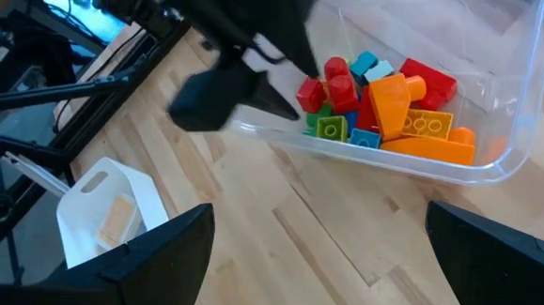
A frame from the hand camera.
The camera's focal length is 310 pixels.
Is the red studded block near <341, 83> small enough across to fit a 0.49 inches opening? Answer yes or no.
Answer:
No.
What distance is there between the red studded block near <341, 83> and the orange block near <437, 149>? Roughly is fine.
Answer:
Approximately 5 inches.
